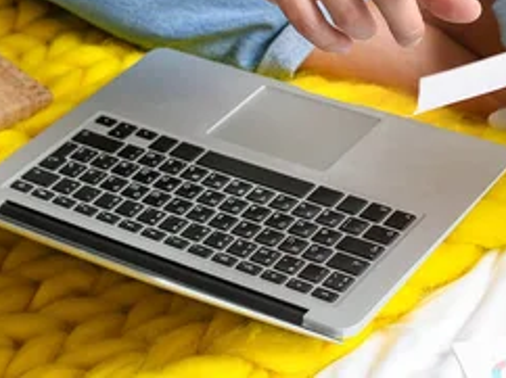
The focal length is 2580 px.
(1) How far from the camera would you say the silver laptop is in m? Round it. Answer in JSON.
Solution: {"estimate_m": 1.8}
(2) Estimate, in the real 3D scene, the distance from the silver laptop at (233,189) to the spot at (228,107). (in m) Round it. Answer in JSON.
Solution: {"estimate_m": 0.1}
(3) Estimate depth: the laptop key at (256,174). (in m) Round it. Answer in JSON.
Solution: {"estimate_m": 1.8}
(4) Report the depth value at the laptop keyboard. (in m) Round it. Answer in JSON.
Solution: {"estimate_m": 1.7}
